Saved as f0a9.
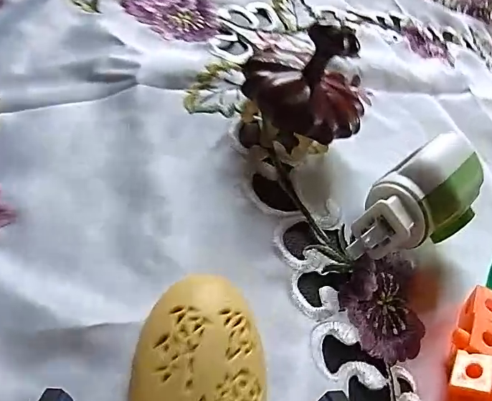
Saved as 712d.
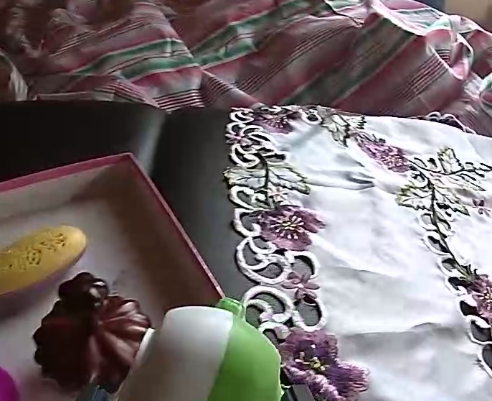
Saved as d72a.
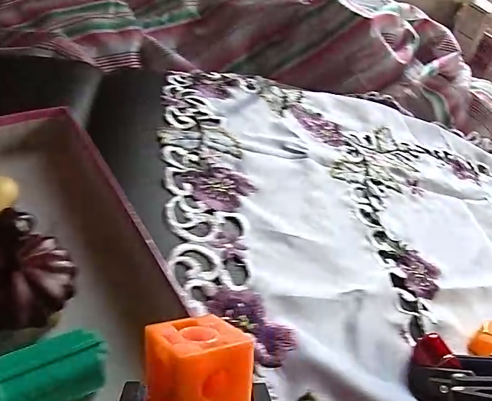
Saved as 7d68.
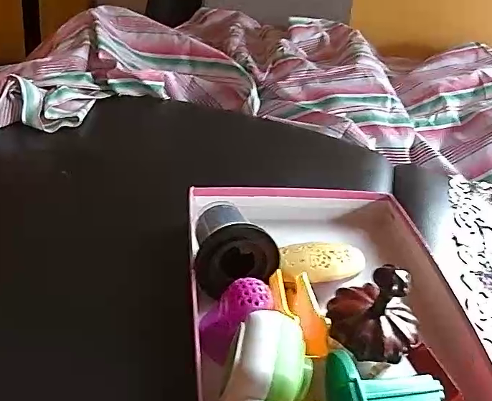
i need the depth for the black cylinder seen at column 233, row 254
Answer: Close to 29.4 centimetres.
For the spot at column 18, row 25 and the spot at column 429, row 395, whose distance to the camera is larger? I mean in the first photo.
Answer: Looks like the spot at column 18, row 25.
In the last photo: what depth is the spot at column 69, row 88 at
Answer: Around 57.5 centimetres.
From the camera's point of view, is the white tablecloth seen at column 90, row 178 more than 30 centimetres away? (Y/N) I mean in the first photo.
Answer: N
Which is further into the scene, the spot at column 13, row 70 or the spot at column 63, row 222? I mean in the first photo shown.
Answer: the spot at column 13, row 70
